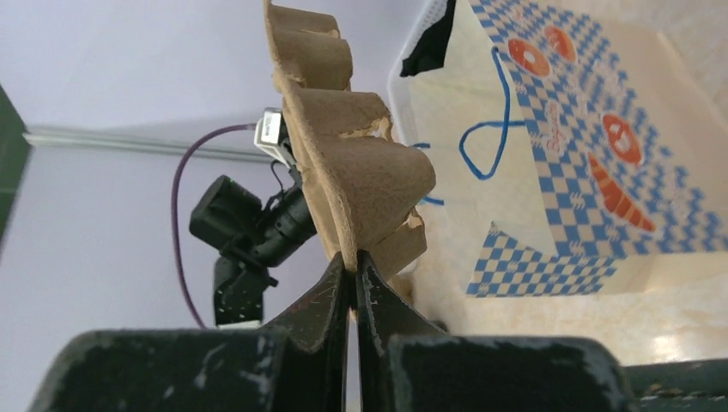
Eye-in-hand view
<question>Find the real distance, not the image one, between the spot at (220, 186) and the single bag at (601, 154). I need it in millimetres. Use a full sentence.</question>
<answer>The distance separating the spot at (220, 186) and the single bag at (601, 154) is roughly 357 mm.</answer>
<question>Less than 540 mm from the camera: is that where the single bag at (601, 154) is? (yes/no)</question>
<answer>yes</answer>
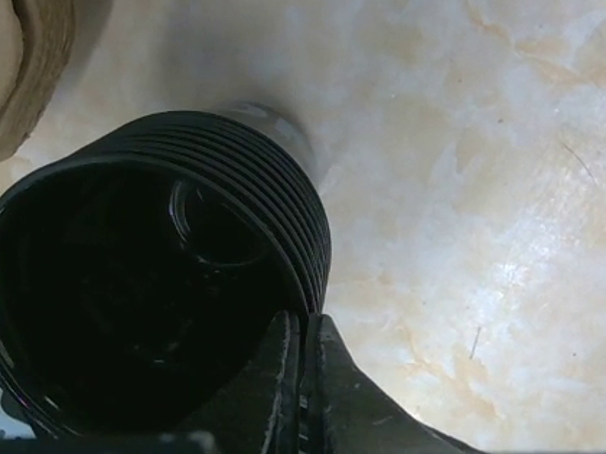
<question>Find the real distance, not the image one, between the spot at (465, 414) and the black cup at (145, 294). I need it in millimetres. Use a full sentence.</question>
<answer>The distance separating the spot at (465, 414) and the black cup at (145, 294) is roughly 206 mm.</answer>
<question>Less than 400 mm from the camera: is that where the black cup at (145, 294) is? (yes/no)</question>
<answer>yes</answer>
